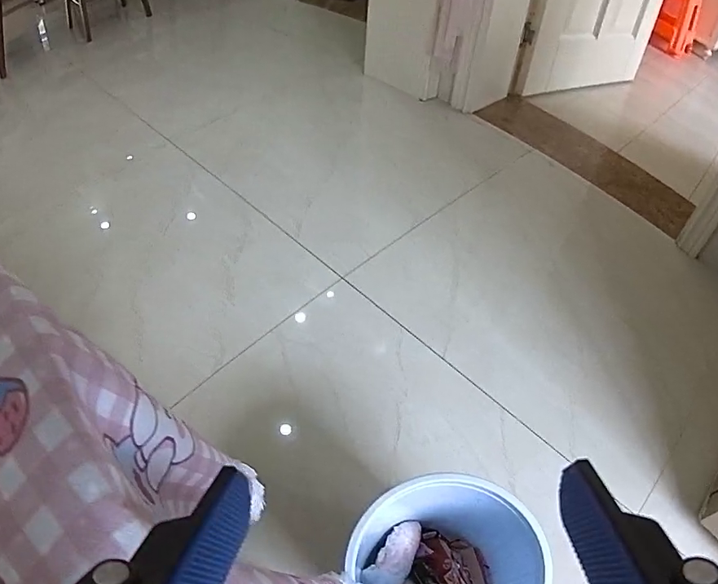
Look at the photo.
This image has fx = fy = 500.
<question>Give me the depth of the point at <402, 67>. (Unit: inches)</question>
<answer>61.5 inches from the camera.</answer>
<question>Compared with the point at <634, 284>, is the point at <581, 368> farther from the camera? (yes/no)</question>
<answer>No.</answer>
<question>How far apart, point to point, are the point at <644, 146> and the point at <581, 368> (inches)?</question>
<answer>Straight line: 42.1 inches.</answer>
